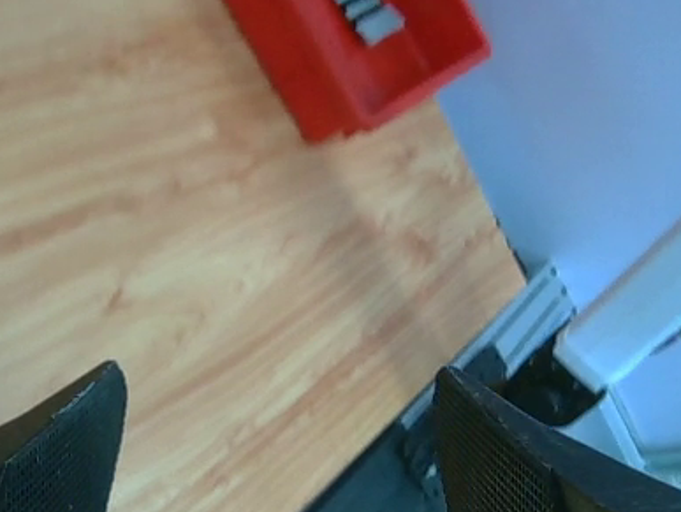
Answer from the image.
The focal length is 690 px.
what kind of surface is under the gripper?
a light wood-grain tabletop
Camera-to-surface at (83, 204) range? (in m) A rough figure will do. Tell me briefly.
About 0.46 meters from the camera.
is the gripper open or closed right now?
it's open, with a wide gap between the two fingers.
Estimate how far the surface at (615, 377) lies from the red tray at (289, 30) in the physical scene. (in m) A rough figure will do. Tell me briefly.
Somewhere around 0.39 meters.
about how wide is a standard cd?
a standard cd is about 12 cm across.
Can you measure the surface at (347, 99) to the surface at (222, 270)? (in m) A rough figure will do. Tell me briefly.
That's roughly 0.18 meters.
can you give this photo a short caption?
gripper over a table with a red bin
